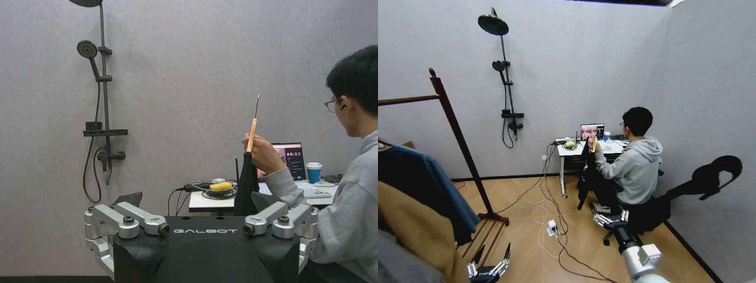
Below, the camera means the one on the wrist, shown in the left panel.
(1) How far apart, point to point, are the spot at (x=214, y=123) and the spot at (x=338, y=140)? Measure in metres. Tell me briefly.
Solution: Looks like 0.82 meters.
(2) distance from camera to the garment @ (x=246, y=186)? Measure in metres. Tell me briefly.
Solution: I'd estimate 0.58 meters.
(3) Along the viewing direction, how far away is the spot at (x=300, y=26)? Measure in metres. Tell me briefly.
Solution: I'd say 1.48 meters.
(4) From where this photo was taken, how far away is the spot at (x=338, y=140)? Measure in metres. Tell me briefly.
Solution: Estimated at 1.51 meters.
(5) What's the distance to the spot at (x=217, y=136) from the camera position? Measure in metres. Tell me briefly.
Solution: I'd estimate 1.57 meters.
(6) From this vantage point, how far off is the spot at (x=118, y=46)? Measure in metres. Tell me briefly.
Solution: Its depth is about 1.58 meters.
